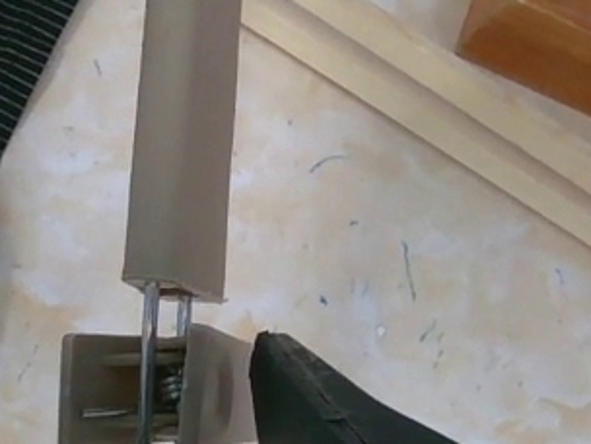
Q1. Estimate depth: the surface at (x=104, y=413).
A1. From where the picture was taken, the surface at (x=104, y=413) is about 140mm away.

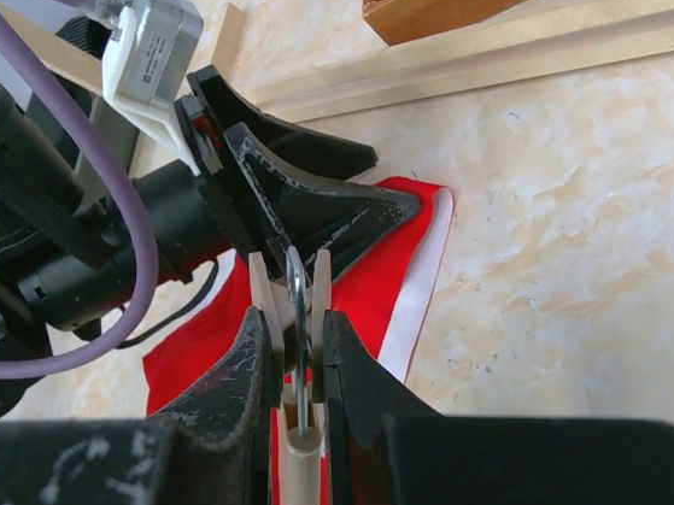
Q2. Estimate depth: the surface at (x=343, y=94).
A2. From where the picture was taken, the surface at (x=343, y=94) is about 360mm away.

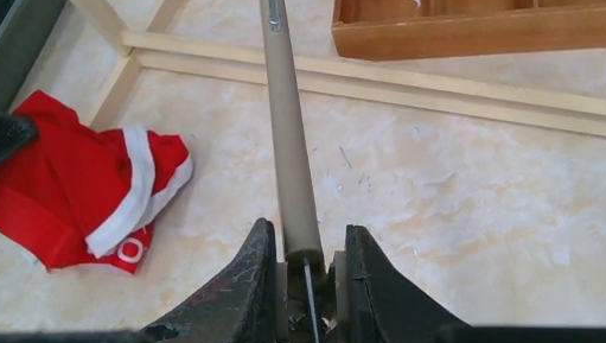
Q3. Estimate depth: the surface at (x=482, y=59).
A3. From where the picture was taken, the surface at (x=482, y=59) is about 450mm away.

